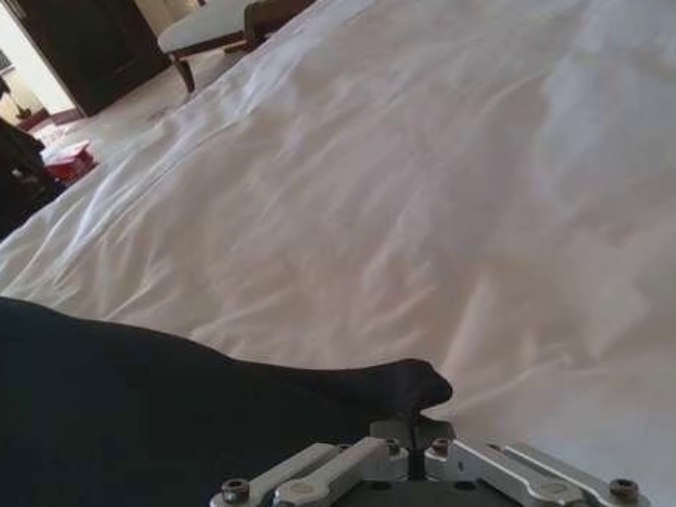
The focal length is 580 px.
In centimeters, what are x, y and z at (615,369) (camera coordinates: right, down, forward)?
(11.8, 4.9, 23.4)

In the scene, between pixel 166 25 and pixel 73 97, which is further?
pixel 166 25

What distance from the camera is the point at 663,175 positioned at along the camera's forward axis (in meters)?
0.330

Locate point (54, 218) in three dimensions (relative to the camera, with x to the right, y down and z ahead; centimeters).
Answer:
(-35.2, -4.2, 75.2)

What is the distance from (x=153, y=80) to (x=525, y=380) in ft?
16.814

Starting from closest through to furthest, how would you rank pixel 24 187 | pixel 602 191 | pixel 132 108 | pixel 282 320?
pixel 602 191 < pixel 282 320 < pixel 24 187 < pixel 132 108

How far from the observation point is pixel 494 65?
1.763 ft

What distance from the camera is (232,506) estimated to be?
0.120 m

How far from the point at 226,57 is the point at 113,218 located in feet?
13.179

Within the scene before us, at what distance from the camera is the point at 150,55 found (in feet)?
16.706

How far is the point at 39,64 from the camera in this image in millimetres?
4625

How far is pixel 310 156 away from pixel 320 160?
2.0cm

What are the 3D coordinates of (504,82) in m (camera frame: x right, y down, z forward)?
(0.144, -0.147, 0.501)

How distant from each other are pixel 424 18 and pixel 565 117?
398 mm

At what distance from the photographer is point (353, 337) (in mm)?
338

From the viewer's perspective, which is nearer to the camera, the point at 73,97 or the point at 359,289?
the point at 359,289

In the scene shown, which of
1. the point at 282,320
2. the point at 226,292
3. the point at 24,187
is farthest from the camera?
the point at 24,187

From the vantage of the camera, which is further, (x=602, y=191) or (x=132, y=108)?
(x=132, y=108)

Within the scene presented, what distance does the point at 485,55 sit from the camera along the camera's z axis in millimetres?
565

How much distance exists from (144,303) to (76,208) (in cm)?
35.2

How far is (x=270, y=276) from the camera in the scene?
431mm

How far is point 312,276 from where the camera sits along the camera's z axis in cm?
40.9

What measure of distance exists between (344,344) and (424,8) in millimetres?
605
